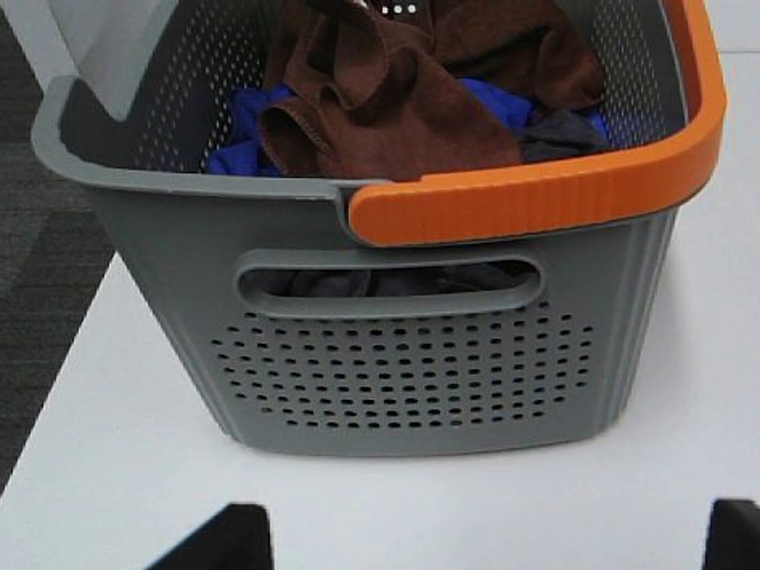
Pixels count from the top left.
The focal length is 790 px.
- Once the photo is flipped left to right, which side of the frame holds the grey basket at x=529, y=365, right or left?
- Left.
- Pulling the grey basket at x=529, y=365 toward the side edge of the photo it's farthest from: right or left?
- Left.
